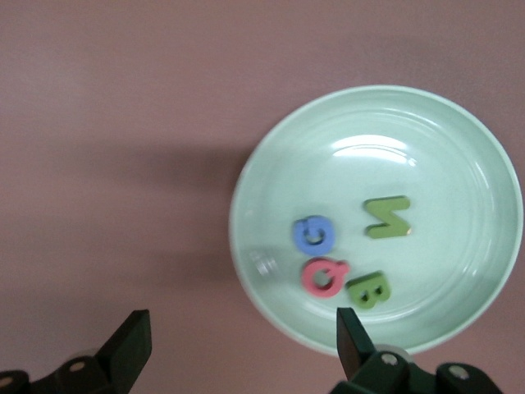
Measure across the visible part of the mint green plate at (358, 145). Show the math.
Physical size ~ 19.3 cm
Edge pixels: (373, 86), (378, 343)
Apparent size = sqrt((378 - 373)**2 + (343 - 86)**2) = 257 px
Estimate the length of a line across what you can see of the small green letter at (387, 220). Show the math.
Physical size ~ 2.9 cm
Edge pixels: (386, 197), (389, 236)
Apparent size = sqrt((389 - 386)**2 + (236 - 197)**2) = 39 px
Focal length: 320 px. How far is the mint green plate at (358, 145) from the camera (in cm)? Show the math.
Distance from the camera = focal length * physical size / apparent size = 320 * 19.3 / 257 = 24.0 cm
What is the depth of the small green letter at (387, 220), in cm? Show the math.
Distance from the camera = focal length * physical size / apparent size = 320 * 2.9 / 39 = 23.8 cm
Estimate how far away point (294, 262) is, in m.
0.255
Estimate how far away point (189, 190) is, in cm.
25.6
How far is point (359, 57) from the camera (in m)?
0.225
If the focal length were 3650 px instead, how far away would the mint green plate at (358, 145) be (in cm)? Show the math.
Distance from the camera = focal length * physical size / apparent size = 3650 * 19.3 / 257 = 274.1 cm
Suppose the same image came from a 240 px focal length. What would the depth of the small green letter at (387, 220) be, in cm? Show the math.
Distance from the camera = focal length * physical size / apparent size = 240 * 2.9 / 39 = 17.8 cm
